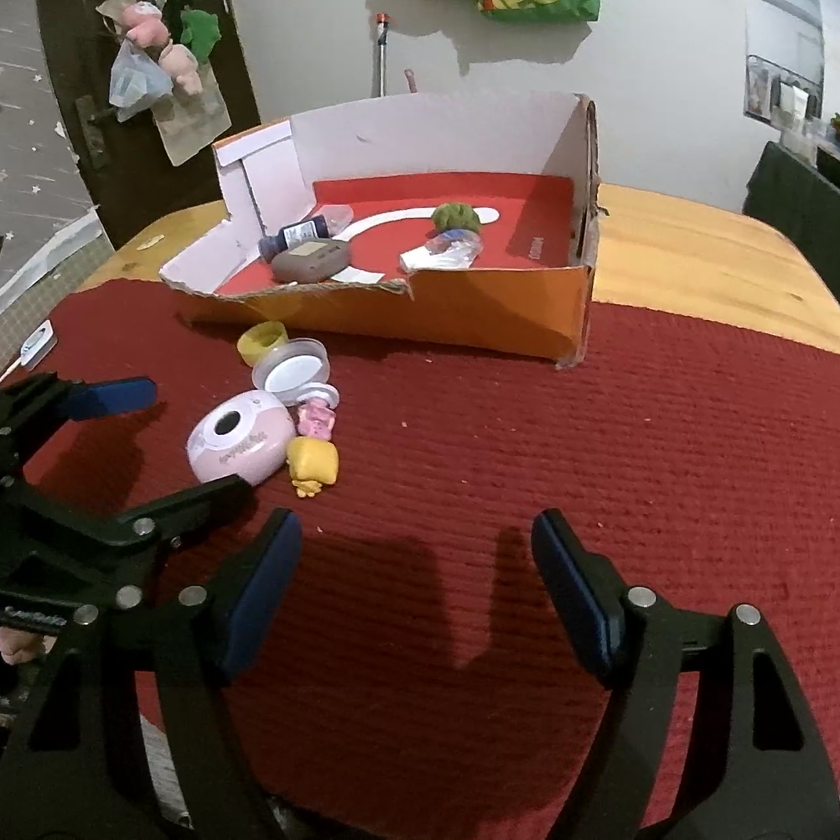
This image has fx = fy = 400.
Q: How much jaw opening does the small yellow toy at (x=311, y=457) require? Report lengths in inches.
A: It measures about 0.8 in.
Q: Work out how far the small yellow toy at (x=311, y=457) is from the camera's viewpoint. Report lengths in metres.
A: The camera is 0.150 m from the small yellow toy at (x=311, y=457).
